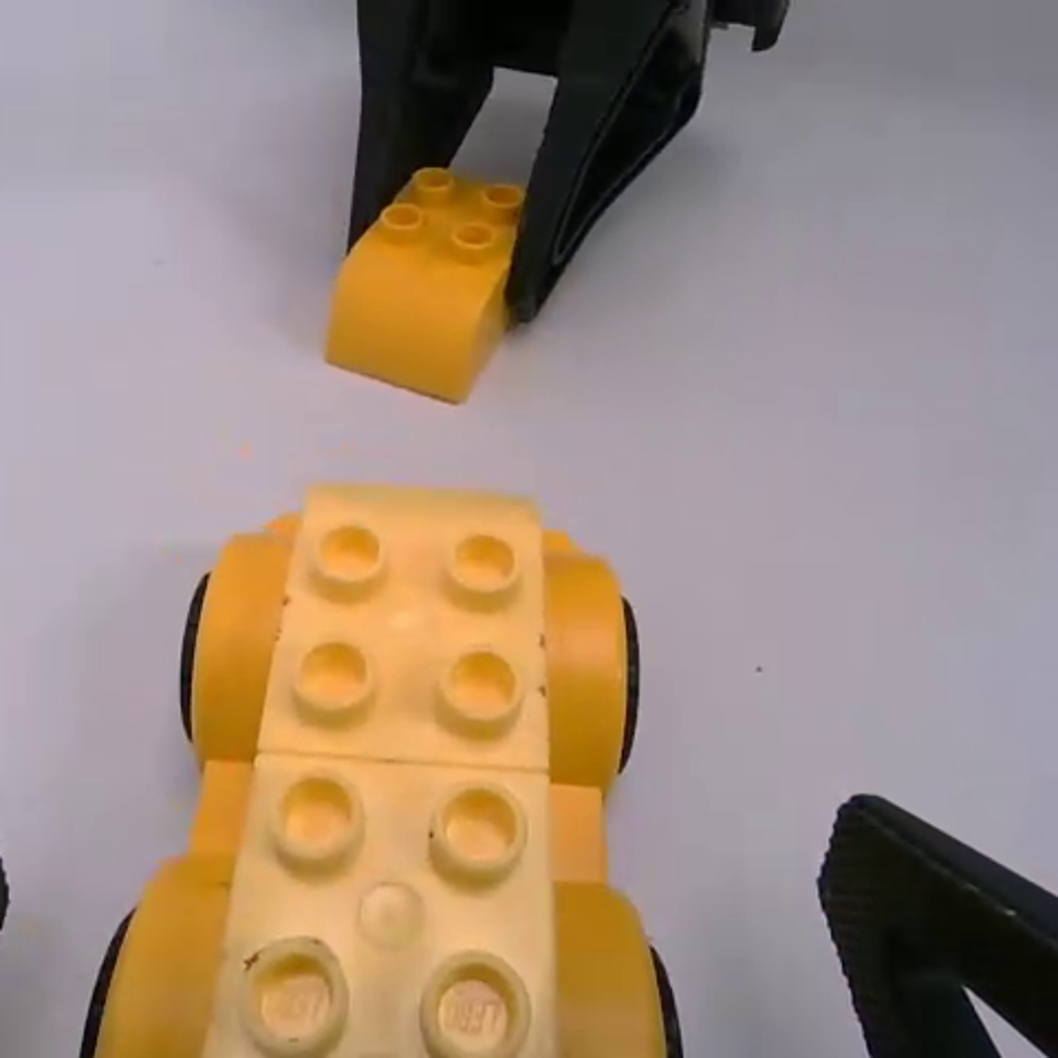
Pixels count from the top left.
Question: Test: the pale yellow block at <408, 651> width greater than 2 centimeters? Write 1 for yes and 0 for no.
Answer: 1

